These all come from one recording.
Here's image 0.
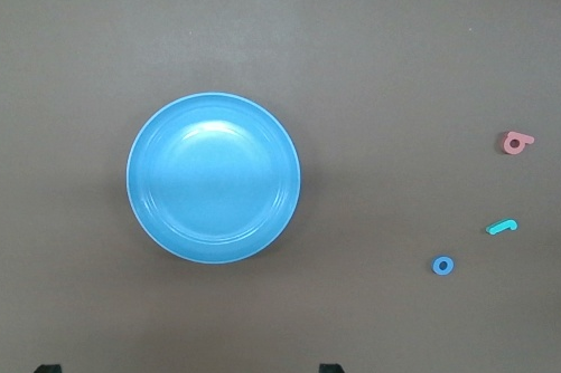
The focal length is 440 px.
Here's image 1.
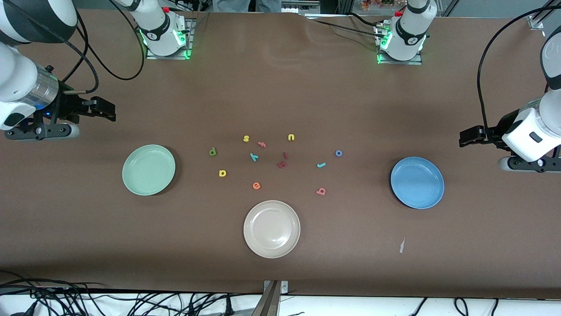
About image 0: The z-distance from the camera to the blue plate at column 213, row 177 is 51.3 cm.
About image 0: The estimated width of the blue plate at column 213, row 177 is 19.9 cm.
